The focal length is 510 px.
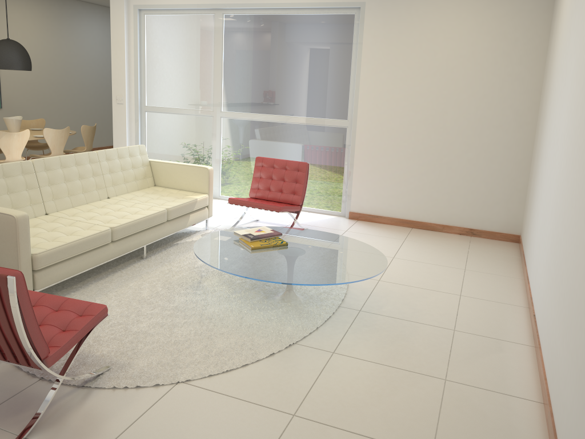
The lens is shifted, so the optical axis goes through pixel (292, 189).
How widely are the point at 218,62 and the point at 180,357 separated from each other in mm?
4823

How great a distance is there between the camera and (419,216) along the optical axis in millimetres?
6303

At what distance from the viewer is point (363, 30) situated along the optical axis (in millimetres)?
6170

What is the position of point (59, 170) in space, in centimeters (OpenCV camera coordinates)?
(-217, -18, 469)

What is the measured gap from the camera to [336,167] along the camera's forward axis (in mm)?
6659

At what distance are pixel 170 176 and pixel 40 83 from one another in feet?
18.5

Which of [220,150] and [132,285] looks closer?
[132,285]

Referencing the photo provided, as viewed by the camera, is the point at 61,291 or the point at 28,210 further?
the point at 28,210

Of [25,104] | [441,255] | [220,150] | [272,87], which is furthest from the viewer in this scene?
[25,104]

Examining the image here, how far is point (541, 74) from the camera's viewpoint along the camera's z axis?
555 centimetres

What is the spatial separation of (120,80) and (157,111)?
0.71m

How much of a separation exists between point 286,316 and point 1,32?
26.8 feet

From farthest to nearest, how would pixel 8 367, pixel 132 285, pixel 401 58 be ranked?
1. pixel 401 58
2. pixel 132 285
3. pixel 8 367

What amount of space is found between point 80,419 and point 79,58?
966 centimetres

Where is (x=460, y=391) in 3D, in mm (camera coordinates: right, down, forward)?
(965, 1159, 2909)

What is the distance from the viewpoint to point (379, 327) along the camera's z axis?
3.65 meters

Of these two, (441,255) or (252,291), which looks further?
(441,255)

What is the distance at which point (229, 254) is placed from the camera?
12.5 feet

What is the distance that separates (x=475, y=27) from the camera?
18.7 ft

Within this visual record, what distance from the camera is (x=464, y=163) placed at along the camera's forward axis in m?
6.00

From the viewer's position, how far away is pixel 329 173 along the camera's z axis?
264 inches

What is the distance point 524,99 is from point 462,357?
3.49m

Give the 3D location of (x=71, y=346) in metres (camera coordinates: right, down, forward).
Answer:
(-1.14, 0.81, 2.60)
